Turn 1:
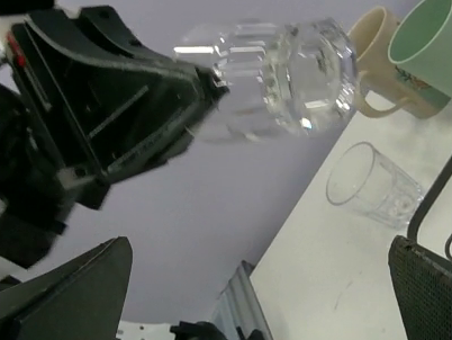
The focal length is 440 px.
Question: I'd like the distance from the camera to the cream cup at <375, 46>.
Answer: 50.4 cm

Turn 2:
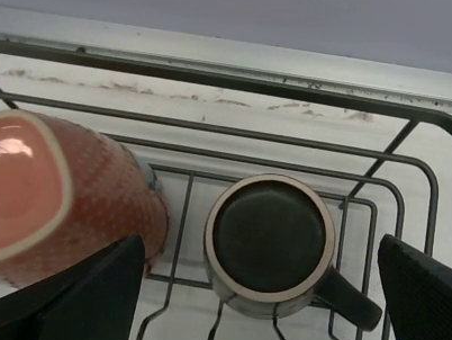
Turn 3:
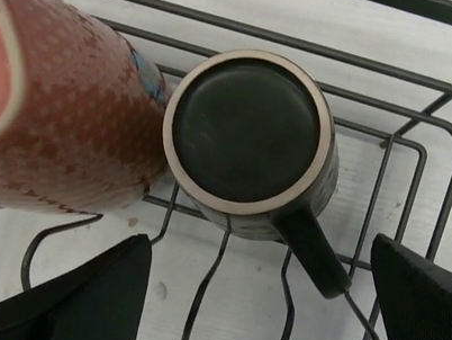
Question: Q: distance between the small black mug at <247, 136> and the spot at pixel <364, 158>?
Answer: 11.4 cm

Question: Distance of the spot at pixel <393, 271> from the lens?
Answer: 11.9 cm

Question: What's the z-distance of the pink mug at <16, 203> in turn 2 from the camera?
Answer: 15.5 cm

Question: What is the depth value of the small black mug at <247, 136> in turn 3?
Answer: 13.1 cm

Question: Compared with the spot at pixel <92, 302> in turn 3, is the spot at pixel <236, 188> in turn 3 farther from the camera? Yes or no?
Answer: yes

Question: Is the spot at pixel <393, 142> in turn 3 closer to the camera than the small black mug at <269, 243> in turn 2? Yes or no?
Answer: no

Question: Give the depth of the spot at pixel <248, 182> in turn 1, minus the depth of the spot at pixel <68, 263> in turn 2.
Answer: 64.8 cm

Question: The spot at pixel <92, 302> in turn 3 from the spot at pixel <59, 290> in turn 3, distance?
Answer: 0.8 cm

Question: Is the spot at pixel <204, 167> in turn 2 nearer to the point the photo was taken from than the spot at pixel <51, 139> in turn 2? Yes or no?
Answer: no

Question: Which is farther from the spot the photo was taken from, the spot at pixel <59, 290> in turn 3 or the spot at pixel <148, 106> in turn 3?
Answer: the spot at pixel <148, 106> in turn 3

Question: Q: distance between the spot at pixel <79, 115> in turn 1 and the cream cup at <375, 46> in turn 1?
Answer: 38.3 cm

